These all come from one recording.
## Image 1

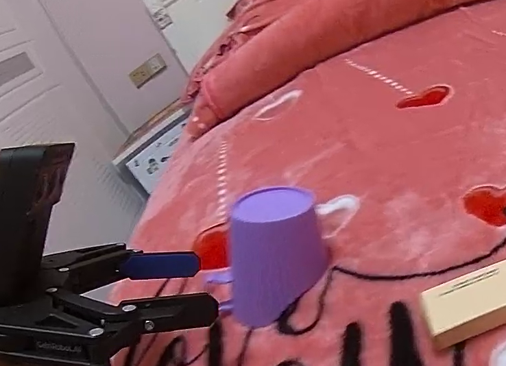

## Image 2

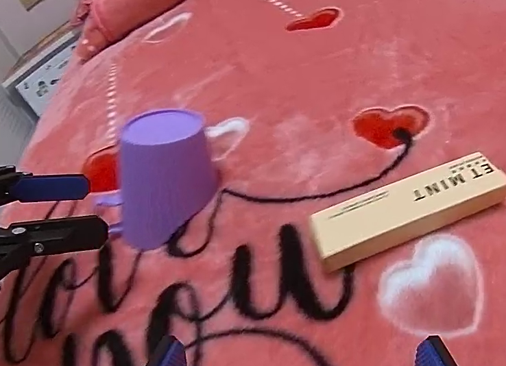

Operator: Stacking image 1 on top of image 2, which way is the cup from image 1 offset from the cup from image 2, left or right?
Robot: right
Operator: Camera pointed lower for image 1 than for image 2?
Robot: no
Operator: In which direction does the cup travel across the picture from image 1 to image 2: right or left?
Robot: left
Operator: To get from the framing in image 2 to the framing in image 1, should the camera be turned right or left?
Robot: left
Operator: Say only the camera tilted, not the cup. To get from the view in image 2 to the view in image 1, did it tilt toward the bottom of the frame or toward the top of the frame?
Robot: toward the top of the frame
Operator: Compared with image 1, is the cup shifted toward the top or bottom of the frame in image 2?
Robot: top
